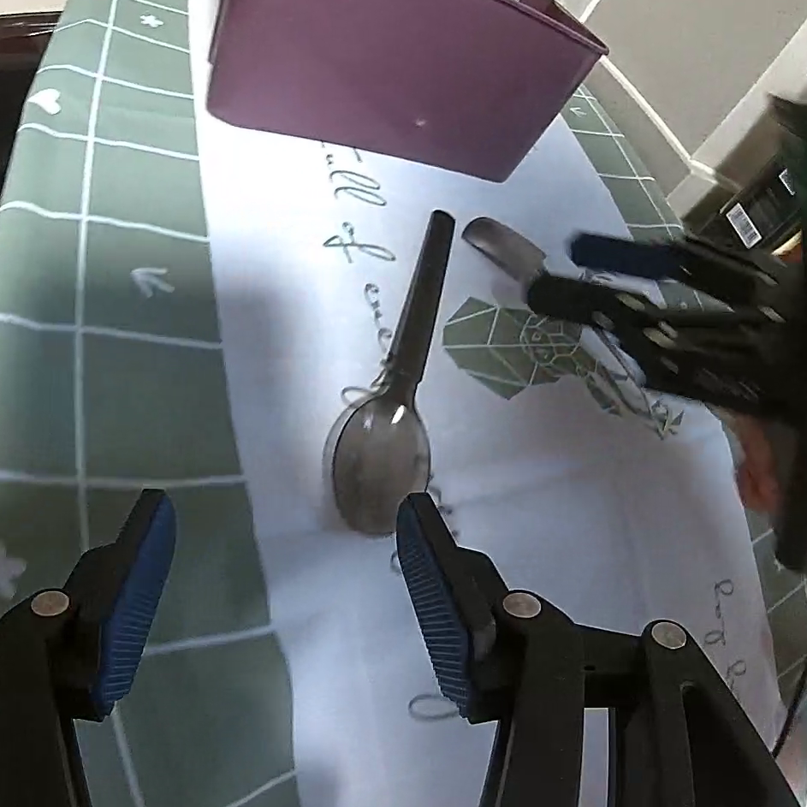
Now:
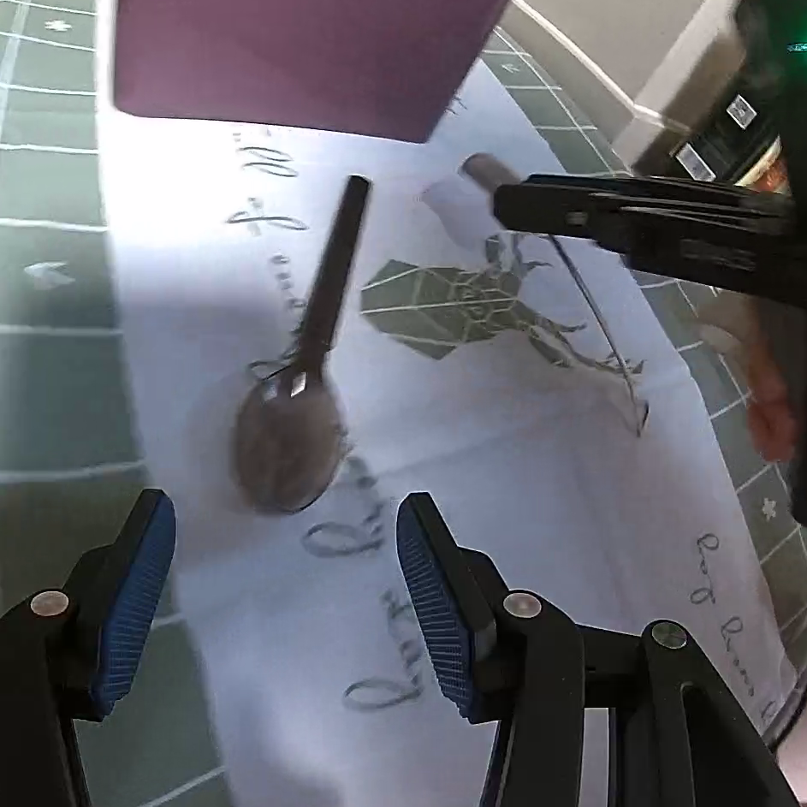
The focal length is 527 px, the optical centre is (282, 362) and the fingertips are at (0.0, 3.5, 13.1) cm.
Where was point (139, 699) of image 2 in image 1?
[227, 707]
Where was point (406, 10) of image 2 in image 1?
[502, 55]
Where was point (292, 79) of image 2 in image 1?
[387, 108]
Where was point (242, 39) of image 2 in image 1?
[346, 64]
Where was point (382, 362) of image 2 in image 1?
[461, 397]
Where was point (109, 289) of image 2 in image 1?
[210, 302]
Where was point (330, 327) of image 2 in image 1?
[421, 360]
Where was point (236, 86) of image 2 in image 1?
[334, 108]
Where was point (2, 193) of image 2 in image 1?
[100, 190]
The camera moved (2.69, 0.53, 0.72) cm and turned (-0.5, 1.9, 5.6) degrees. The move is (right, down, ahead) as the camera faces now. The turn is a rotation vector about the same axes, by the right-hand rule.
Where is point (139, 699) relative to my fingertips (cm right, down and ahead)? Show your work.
In image 1: (227, 707)
Lens distortion: too large to triangulate
Estimated depth ≈ 11.1 cm
Right of the camera ≈ -3.6 cm
Down from the camera ≈ 8.6 cm
From the fingertips = (right, down, depth) - fingertips = (-3.6, 8.6, 11.1) - (0.0, 3.5, 13.1) = (-3.6, 5.1, -2.0) cm
Between the fingers? no
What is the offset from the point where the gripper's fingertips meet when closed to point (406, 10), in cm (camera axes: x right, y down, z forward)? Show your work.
In image 1: (502, 55)
Lens distortion: too large to triangulate
Estimated depth ≈ 19.7 cm
Right of the camera ≈ 5.7 cm
Down from the camera ≈ -16.1 cm
From the fingertips = (right, down, depth) - fingertips = (5.7, -16.1, 19.7) - (0.0, 3.5, 13.1) = (5.7, -19.6, 6.6) cm
Between the fingers? no
